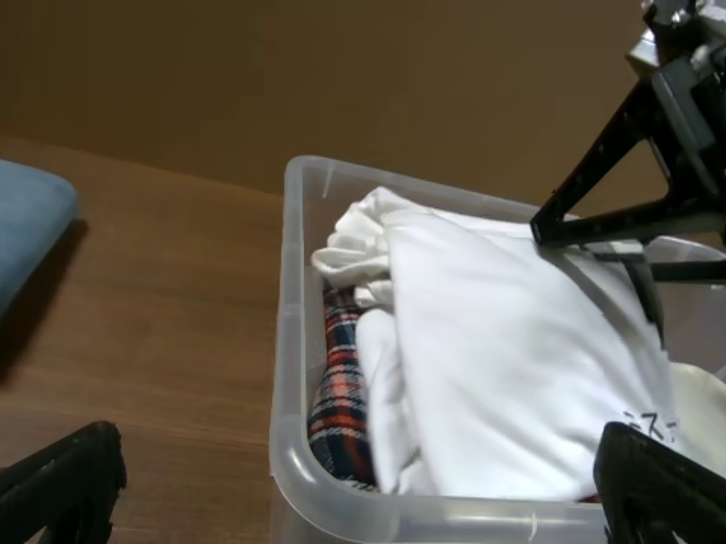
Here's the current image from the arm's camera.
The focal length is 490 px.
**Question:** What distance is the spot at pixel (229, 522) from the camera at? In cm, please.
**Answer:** Close to 24.6 centimeters.

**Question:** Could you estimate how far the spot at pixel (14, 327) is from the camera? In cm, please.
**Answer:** Its depth is about 31.8 centimeters.

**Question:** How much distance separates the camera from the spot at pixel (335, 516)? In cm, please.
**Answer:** Its depth is about 12.7 centimeters.

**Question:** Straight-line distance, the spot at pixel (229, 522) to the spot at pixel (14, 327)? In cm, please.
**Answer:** That's roughly 19.8 centimeters.

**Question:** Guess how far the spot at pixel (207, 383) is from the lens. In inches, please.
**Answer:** That's 12.6 inches.

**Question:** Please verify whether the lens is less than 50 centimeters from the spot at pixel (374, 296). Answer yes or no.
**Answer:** yes

